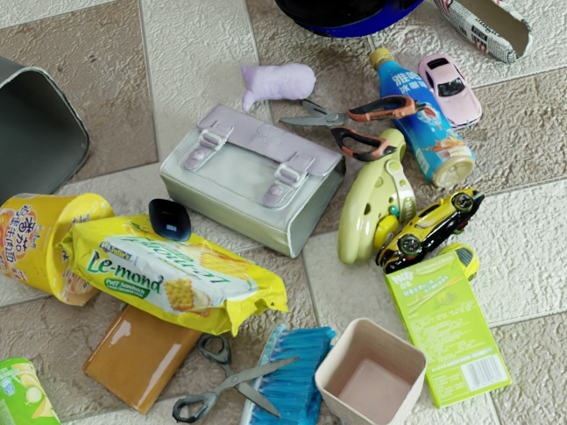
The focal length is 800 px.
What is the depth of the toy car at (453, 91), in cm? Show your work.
Opposite edges: (429, 55), (472, 124)
True size ≈ 11.0 cm
Size in pixels = √((472 − 429)² + (124 − 55)²) = 81 px
Distance = focal length × true size ÷ size in pixels = 800 × 11.0 ÷ 81 = 108.6 cm
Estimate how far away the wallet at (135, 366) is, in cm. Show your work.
Opposite edges: (196, 330), (136, 410)
True size ≈ 11.9 cm
Size in pixels = √((196 − 136)² + (410 − 330)²) = 100 px
Distance = focal length × true size ÷ size in pixels = 800 × 11.9 ÷ 100 = 95.2 cm
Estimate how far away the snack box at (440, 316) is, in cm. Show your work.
Opposite edges: (427, 259), (479, 395)
True size ≈ 16.1 cm
Size in pixels = √((479 − 427)² + (395 − 259)²) = 146 px
Distance = focal length × true size ÷ size in pixels = 800 × 16.1 ÷ 146 = 88.2 cm
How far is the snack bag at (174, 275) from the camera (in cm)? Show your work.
Opposite edges: (91, 221), (286, 312)
True size ≈ 25.2 cm
Size in pixels = √((286 − 91)² + (312 − 221)²) = 215 px
Distance = focal length × true size ÷ size in pixels = 800 × 25.2 ÷ 215 = 93.8 cm
